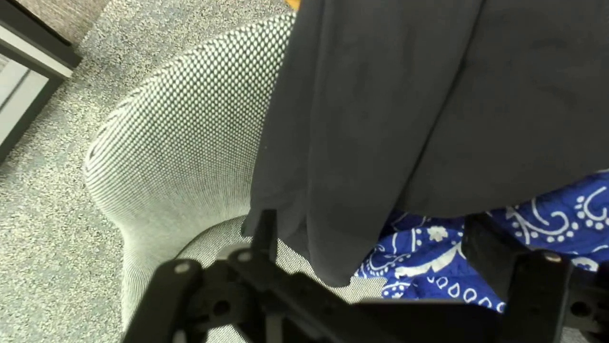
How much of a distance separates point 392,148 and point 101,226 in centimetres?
90.1

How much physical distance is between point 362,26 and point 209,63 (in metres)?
0.07

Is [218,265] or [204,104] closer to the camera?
[218,265]

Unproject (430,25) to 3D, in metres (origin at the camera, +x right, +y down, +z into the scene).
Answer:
(0.044, -0.052, 0.123)

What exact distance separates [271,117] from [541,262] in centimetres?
12.0

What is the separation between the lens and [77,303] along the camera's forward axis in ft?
2.79

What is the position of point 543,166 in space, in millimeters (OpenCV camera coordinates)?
(95, -3, 139)

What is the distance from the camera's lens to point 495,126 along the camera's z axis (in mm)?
138

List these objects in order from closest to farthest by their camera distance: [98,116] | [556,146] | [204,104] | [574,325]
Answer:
[574,325] < [556,146] < [204,104] < [98,116]

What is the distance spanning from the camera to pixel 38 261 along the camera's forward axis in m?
0.83

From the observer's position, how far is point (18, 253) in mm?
826

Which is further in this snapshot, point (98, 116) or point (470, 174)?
point (98, 116)

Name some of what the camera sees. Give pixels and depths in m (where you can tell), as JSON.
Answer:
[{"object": "mesh-covered chair", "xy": [190, 133]}, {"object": "black cloth", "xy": [380, 119], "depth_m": 0.141}]

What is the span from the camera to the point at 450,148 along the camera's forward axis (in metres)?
0.14

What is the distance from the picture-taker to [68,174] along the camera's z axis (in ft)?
2.74

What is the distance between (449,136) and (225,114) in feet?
0.35

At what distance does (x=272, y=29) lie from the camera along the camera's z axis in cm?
15.3

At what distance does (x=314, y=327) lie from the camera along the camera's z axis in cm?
7.9
